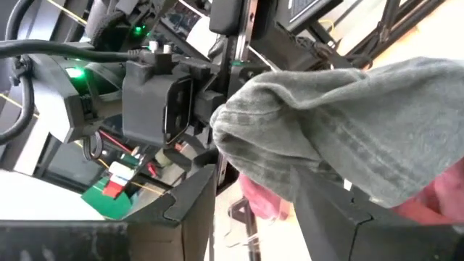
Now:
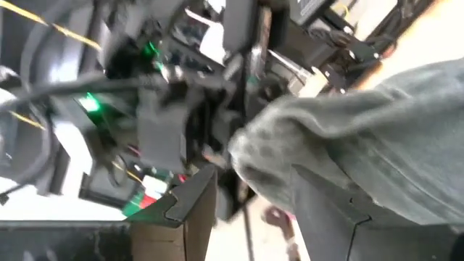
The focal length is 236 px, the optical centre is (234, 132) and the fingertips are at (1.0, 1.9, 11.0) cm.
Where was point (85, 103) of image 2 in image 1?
[71, 71]
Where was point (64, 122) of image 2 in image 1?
[46, 86]
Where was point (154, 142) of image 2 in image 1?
[138, 113]
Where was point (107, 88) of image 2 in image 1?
[94, 55]
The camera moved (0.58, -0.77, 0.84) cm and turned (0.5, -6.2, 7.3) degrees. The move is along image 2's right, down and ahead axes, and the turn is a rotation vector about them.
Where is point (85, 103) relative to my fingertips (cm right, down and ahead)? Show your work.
Match in image 1: (71, 71)
Lens distortion: small, but the shift is too small to rely on once the turn is undone
Estimated depth: about 17.8 cm
Right of the camera = (x - centre x) * depth / focal length = (85 - 234) * 17.8 / 236 = -11.2 cm
Down from the camera = (y - centre y) * depth / focal length = (103 - 132) * 17.8 / 236 = -2.2 cm
Offset = (right, down, depth) - fingertips = (-11.2, -2.2, 17.8) - (1.0, 1.9, 11.0) = (-12.2, -4.1, 6.8) cm
Between the fingers? no
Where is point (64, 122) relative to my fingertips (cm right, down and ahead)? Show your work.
Match in image 1: (46, 86)
Lens distortion: small, but the shift is too small to rely on once the turn is undone
Estimated depth: about 17.1 cm
Right of the camera = (x - centre x) * depth / focal length = (64 - 234) * 17.1 / 236 = -12.3 cm
Down from the camera = (y - centre y) * depth / focal length = (122 - 132) * 17.1 / 236 = -0.7 cm
Offset = (right, down, depth) - fingertips = (-12.3, -0.7, 17.1) - (1.0, 1.9, 11.0) = (-13.3, -2.6, 6.1) cm
Between the fingers? no
